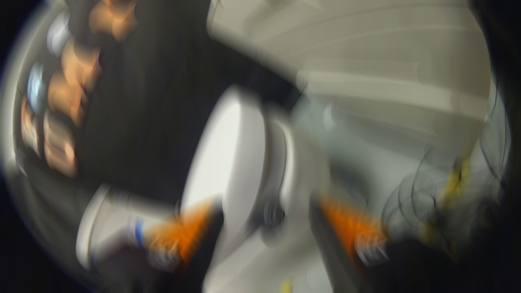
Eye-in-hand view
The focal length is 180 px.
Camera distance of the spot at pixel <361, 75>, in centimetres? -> 22.4
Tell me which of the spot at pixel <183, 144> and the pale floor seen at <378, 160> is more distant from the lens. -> spot at pixel <183, 144>
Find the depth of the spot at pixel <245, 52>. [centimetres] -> 91.9
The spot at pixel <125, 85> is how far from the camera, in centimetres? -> 74.0
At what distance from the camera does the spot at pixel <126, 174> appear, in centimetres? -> 98.2
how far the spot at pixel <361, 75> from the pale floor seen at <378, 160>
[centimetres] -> 42.4
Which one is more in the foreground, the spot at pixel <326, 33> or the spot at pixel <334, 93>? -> spot at pixel <326, 33>
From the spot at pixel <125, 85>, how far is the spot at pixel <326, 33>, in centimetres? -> 101.2
